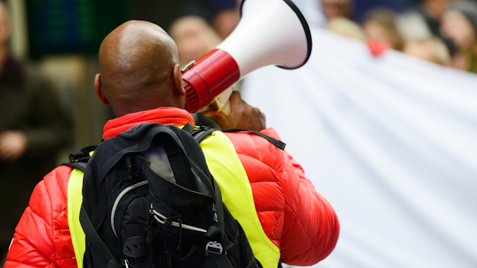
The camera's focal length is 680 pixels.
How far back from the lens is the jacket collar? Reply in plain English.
Somewhere near 1.48 m.
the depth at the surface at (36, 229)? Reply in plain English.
The camera is 1.48 m from the surface at (36, 229).
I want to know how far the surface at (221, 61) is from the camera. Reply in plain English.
Around 1.81 m.
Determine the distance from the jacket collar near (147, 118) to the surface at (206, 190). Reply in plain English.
It's about 0.21 m.
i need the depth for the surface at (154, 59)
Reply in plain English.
1.49 m from the camera.
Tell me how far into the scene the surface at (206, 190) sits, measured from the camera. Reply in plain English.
About 1.42 m from the camera.
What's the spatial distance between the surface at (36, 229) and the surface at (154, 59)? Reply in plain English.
Close to 0.45 m.
